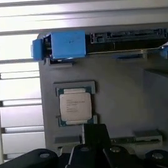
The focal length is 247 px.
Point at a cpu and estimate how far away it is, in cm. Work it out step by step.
Location: (75, 107)
Edge pixels: (60, 109), (91, 107)
Size in the image = √((91 - 60)² + (109 - 107)²) = 31 px
Physical size ≈ 4.1 cm
Distance = focal length · physical size / size in the image = 247 · 4.1 / 31 = 32.7 cm
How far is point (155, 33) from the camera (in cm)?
18.9
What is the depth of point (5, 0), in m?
0.34
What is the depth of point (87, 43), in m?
0.19
